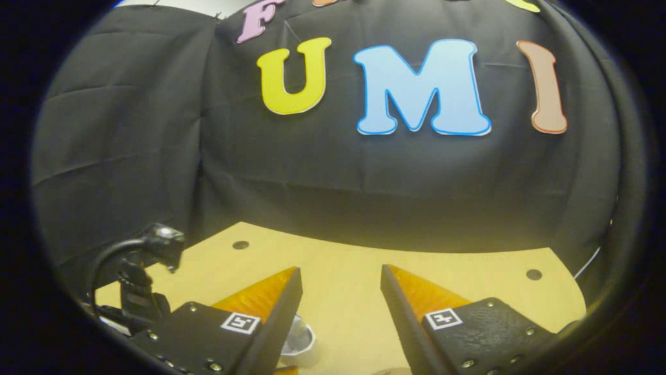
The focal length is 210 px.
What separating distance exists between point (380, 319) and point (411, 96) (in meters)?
0.584

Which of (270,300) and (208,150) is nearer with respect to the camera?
(270,300)

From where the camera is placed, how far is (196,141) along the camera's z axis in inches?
35.82

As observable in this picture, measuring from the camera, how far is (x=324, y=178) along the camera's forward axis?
0.678 meters

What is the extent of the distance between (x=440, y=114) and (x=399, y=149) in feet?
0.508

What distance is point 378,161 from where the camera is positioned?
57.4 cm

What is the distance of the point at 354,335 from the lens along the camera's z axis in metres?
0.265

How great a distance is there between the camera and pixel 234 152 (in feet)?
2.767

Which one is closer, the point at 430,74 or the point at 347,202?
the point at 430,74

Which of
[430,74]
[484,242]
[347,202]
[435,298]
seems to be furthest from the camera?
[347,202]

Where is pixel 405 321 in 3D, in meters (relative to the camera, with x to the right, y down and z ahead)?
(0.036, 0.077, 0.080)

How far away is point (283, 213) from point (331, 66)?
25.01 inches

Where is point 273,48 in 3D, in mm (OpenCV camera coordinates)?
(-247, -625, 632)

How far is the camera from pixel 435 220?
0.519 meters

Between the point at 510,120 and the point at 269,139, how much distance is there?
788 mm

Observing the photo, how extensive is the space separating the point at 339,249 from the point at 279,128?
51.3 cm

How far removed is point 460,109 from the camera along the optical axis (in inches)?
15.79

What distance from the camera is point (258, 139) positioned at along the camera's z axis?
0.769 meters

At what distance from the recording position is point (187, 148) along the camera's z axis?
2.845 ft

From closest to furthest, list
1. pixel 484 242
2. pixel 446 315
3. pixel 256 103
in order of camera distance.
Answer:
pixel 446 315 → pixel 484 242 → pixel 256 103

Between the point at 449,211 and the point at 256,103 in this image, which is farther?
the point at 256,103

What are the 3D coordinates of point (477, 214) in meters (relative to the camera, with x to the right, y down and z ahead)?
(0.381, 0.086, 0.454)

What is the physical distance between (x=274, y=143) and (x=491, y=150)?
0.707 m
